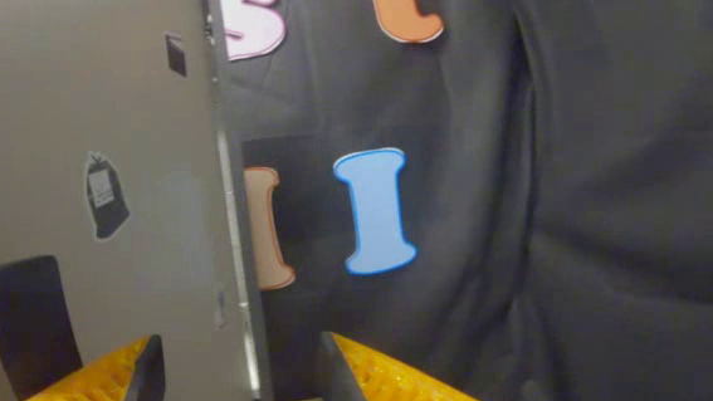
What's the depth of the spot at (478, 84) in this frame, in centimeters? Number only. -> 94.4
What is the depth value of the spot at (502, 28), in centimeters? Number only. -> 94.0
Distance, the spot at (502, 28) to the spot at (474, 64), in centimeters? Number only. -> 15.5
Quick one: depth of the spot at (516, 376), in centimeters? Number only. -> 101.7
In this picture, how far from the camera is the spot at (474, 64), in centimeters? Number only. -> 94.2
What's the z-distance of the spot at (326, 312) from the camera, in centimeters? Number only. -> 98.1
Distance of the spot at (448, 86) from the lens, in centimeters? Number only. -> 94.7
